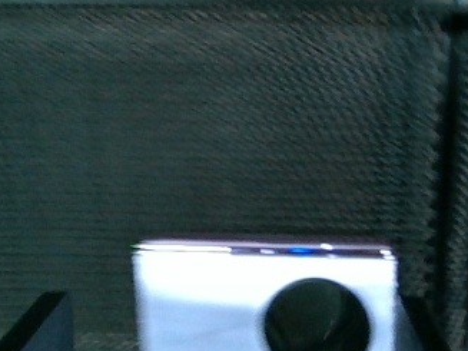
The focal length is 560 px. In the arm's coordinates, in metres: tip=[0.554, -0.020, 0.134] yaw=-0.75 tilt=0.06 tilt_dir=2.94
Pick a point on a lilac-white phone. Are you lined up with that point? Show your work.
Lilac-white phone: at (265, 343)
Where the gripper would land: (238, 310)
Gap right in the image ~ 0.008 m
Gap up in the image ~ -0.007 m
Image right, in the arm's axes = (cos(yaw), sin(yaw)) = (cos(-0.75), sin(-0.75)) = (0.732, -0.682)
Image up, in the arm's axes = (-sin(yaw), cos(yaw)) = (0.682, 0.732)
Move = gap right * image right + gap up * image up = 0.008 * (0.732, -0.682) + (-0.007) * (0.682, 0.732) = (0.001, -0.011) m
Goal = tip + move = (0.554, -0.020) + (0.001, -0.011) = (0.555, -0.031) m
Length of the move = sqrt(0.001**2 + (-0.011)**2) = 0.011 m
Lined up (within 0.02 m)? 0.011 < 0.02, so yes
